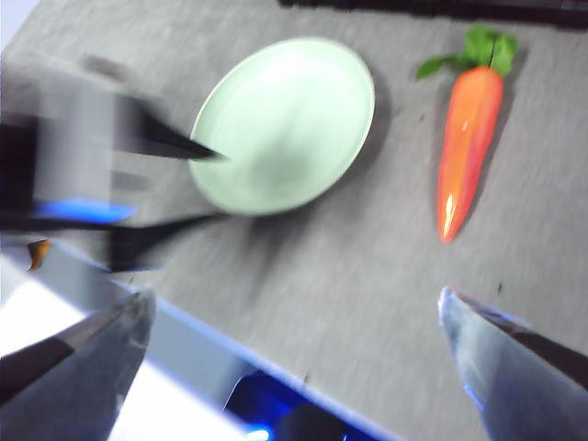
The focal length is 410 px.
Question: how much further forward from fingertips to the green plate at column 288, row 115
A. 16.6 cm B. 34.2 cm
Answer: B

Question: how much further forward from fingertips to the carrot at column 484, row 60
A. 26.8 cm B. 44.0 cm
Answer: A

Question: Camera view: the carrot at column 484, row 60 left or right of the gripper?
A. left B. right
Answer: B

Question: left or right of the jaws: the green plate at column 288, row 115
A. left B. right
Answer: A

